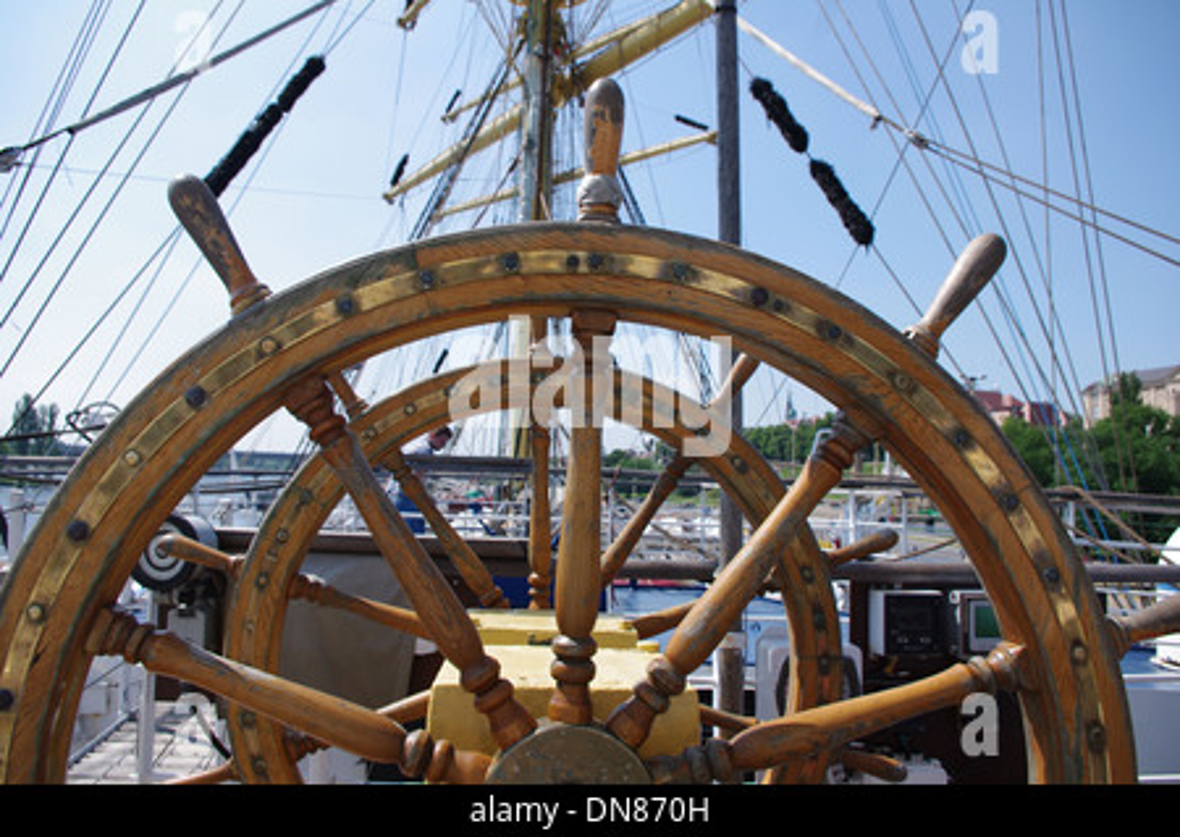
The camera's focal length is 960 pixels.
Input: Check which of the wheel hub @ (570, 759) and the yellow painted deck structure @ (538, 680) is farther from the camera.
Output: The yellow painted deck structure is more distant.
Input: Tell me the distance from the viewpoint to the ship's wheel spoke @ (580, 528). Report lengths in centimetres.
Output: Maybe 125.5 centimetres.
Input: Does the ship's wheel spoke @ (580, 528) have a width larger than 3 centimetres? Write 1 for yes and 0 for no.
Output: 1
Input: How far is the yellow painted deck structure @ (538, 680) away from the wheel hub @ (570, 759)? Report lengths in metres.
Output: Approximately 0.194 metres.
